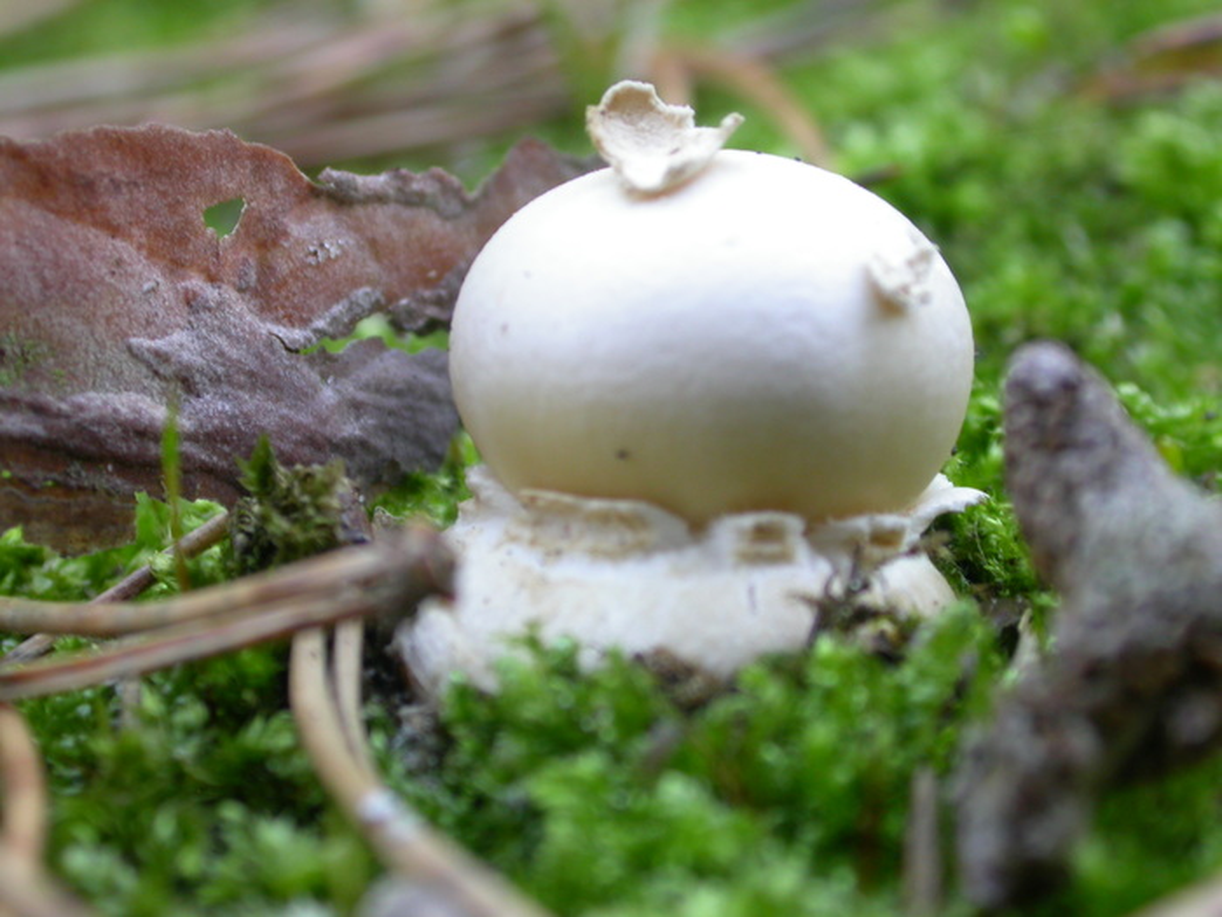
1. Who is nearer to the camera, the spot at [700, 147] or the spot at [430, 371]?
spot at [700, 147]
2. So how far away from us is the mushroom base near [659, 577] in this picture? (in cm)
9.6
3. The mushroom near [693, 402] is how far from the camera? (in cm)
9.2
4. Is the separation between the spot at [566, 498] and the camera under 7 centimetres? Reply YES or NO.
NO
5. I want to know how far the mushroom base near [659, 577] is from the mushroom near [693, 402]. (in cm)
0.9
